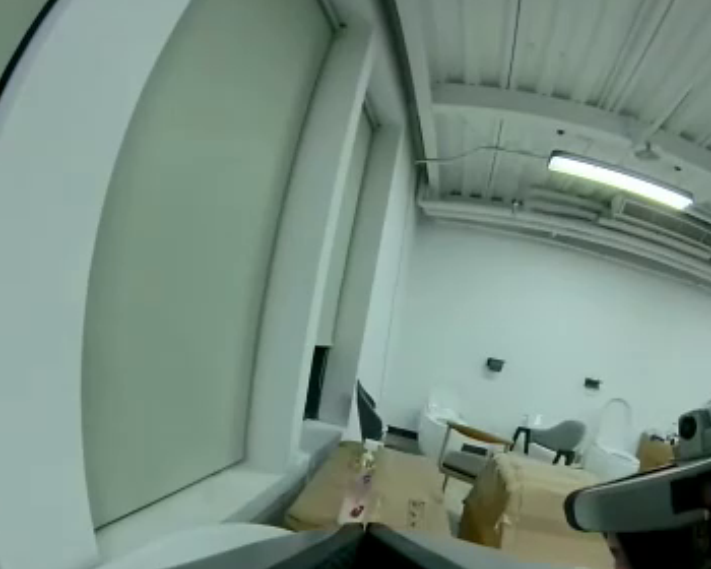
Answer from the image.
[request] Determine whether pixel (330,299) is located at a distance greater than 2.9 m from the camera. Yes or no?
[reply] No.
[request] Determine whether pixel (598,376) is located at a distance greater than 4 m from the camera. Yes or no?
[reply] No.
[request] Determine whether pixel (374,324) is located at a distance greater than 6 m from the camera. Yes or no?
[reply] No.
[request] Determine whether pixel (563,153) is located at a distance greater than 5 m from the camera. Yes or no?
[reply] No.
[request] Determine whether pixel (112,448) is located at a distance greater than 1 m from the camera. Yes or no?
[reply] No.
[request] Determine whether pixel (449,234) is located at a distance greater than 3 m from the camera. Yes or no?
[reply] Yes.
